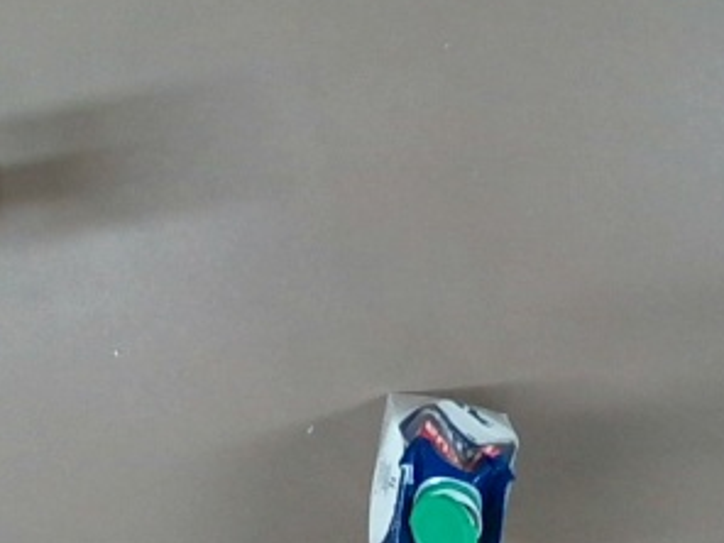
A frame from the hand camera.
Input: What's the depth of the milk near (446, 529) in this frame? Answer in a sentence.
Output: The milk near (446, 529) has a depth from the camera of 0.380 metres.
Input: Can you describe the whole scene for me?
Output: A drink carton with a screw cap sits at the bottom edge of the view, partly cut off, on a plain grey-brown surface. The rest of the surface is mostly empty, with a few tiny pale specks and some soft shadows, including a darker one at the left edge.
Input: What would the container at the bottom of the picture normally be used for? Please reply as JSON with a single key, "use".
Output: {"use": "holding and pouring a drink"}
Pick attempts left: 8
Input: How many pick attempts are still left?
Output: 8 pick attempts
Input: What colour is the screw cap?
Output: The cap is green.
